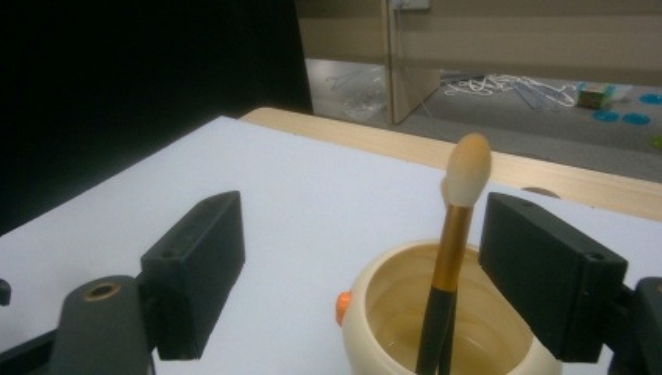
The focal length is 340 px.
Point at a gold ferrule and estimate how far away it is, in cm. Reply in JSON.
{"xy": [458, 214], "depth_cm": 17.3}
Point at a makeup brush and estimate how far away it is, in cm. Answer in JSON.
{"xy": [470, 161], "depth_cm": 16.6}
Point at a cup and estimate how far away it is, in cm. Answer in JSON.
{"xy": [380, 308], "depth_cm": 21.6}
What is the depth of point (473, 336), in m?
0.232
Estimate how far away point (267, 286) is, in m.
0.315
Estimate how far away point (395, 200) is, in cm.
38.6
